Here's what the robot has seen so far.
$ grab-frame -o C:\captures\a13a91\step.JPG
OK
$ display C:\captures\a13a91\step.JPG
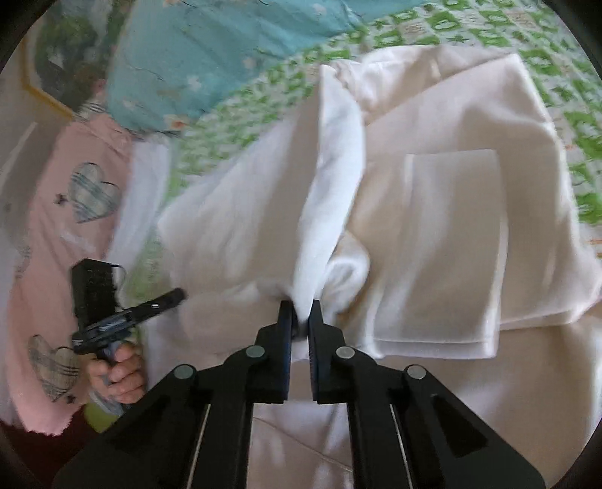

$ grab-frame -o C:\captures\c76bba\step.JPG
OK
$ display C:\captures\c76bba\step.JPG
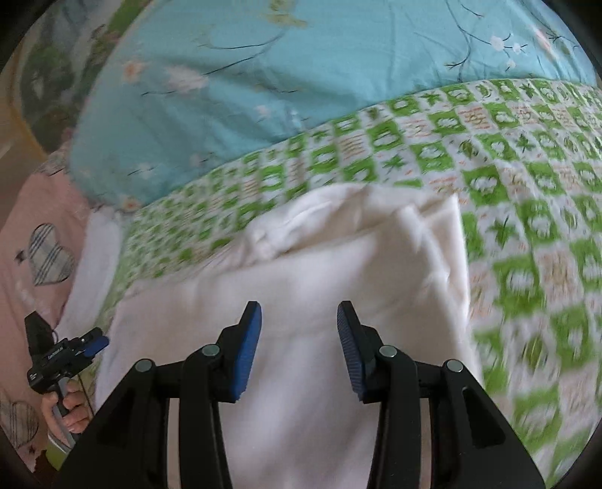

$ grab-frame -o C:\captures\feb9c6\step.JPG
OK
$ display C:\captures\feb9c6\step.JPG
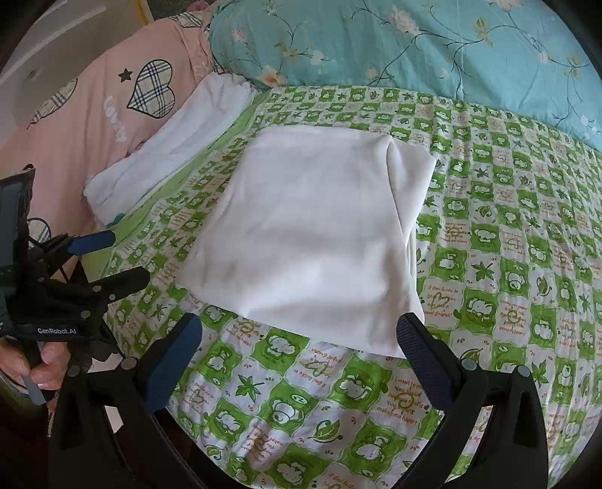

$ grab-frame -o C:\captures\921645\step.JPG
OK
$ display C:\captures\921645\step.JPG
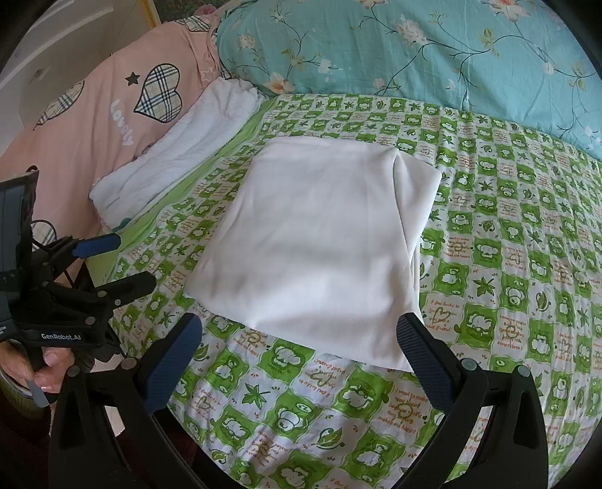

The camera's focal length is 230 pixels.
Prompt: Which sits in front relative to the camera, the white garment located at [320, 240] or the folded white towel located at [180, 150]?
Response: white garment

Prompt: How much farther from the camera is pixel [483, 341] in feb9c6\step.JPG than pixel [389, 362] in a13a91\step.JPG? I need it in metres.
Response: 0.025

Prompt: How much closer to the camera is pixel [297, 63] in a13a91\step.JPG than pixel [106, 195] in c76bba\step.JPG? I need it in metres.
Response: 0.222

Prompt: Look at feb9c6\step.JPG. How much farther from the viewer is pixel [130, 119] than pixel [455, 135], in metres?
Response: 0.141

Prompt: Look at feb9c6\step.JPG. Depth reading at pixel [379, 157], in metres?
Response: 0.272

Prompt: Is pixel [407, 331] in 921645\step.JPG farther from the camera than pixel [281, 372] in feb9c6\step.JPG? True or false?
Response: False.

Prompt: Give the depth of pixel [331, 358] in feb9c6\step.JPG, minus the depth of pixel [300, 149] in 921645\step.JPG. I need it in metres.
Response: -0.134

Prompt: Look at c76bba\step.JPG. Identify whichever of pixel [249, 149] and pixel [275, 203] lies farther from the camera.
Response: pixel [249, 149]

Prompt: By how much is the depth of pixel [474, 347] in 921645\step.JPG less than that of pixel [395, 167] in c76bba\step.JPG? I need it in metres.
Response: 0.065

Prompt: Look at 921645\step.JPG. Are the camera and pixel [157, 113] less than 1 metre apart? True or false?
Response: True.

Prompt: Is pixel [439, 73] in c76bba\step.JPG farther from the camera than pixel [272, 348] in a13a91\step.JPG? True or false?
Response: True.

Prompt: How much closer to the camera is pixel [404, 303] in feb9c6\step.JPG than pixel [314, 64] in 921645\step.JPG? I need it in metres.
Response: 0.296

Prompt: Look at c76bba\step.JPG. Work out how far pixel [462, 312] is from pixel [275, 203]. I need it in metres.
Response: 0.245

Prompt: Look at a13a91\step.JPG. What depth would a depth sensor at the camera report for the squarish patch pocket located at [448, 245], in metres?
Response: 0.116

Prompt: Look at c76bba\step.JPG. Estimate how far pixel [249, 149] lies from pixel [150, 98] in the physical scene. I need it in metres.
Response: 0.224

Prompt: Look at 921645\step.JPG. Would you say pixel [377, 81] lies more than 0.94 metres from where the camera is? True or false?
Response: False.

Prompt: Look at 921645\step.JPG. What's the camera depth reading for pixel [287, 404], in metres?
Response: 0.179

